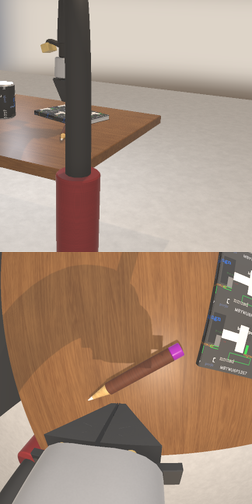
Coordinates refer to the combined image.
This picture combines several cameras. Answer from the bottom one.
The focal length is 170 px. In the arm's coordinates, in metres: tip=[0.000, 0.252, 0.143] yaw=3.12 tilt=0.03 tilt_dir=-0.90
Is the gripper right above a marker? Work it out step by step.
Marker: at (140, 370)
Spot straight below the gripper: (130, 377)
Offset right in the image ≈ 0.012 m
Offset up in the image ≈ 0.009 m
Image right, in the arm's axes = (cos(yaw), sin(yaw)) = (cos(3.12), sin(3.12)) = (-1.000, 0.022)
Image up, in the arm's axes = (-sin(yaw), cos(yaw)) = (-0.022, -1.000)
Move = offset right · image right + offset up · image up = 0.012 · (-1.000, 0.022) + 0.009 · (-0.022, -1.000) = (-0.012, -0.009) m
New position = tip + move = (0.000, 0.252) + (-0.012, -0.009) = (-0.012, 0.243) m
Length of the move = √((-0.012)² + (-0.009)²) = 0.015 m
Lined up (within 0.02 m)? 0.015 < 0.02, so yes
